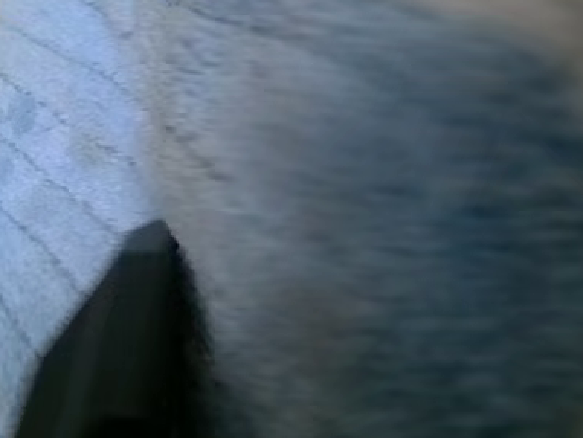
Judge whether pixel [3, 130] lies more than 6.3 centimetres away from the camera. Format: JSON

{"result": true}

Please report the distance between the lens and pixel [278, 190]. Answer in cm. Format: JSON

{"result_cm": 6.6}

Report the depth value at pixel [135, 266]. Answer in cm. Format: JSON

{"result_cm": 7.0}

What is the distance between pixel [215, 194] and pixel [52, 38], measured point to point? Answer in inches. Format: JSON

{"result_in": 2.7}

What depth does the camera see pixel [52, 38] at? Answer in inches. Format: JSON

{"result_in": 4.5}

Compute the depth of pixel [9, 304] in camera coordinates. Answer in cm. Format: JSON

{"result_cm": 10.7}

